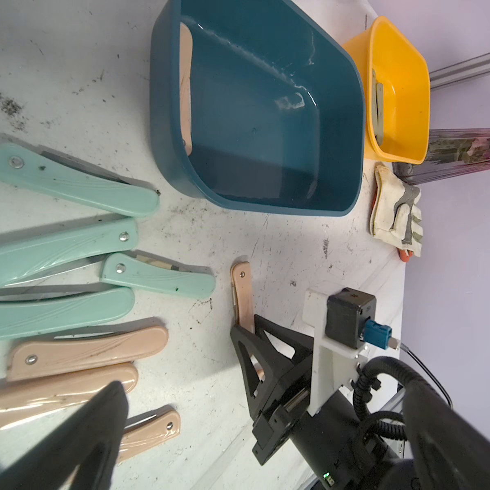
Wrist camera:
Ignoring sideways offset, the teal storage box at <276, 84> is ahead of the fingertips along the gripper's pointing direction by 29.3 cm.
